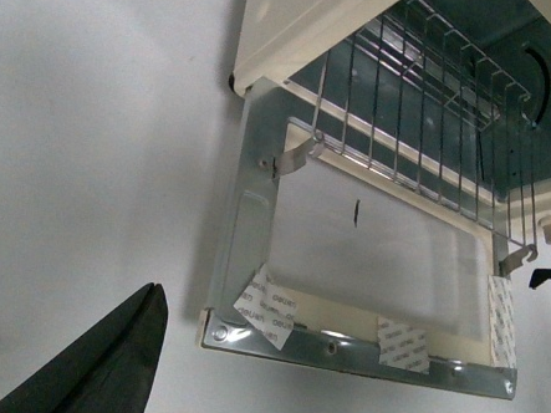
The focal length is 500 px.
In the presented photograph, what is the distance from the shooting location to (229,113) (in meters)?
0.333

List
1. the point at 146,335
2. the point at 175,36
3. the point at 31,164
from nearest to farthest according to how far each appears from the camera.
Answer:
the point at 146,335, the point at 31,164, the point at 175,36

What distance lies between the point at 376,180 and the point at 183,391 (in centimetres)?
22.1

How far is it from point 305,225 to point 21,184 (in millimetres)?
174

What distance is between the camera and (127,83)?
29.6cm

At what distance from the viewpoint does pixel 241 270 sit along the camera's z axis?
250 mm

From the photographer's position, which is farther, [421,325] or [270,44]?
[421,325]

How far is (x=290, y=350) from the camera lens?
0.260m

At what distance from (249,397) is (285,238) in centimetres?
10.0

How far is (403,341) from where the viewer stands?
32.9cm

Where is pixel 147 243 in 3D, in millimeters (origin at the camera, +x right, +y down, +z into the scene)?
(-69, 20, 276)

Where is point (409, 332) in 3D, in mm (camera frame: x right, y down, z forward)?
(93, 87, 340)

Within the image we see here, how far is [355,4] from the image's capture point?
236mm

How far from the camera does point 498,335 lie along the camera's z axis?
17.35 inches

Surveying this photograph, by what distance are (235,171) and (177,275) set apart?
67mm

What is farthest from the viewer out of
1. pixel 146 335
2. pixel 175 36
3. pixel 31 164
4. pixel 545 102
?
pixel 545 102

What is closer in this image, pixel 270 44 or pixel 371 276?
pixel 270 44

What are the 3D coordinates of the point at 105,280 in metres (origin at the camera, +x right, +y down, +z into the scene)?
(-0.085, 0.037, 0.258)

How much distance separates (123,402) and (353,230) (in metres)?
0.297

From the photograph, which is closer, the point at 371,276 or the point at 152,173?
the point at 152,173

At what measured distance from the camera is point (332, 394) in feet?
1.054

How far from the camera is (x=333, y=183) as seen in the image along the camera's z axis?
14.62 inches
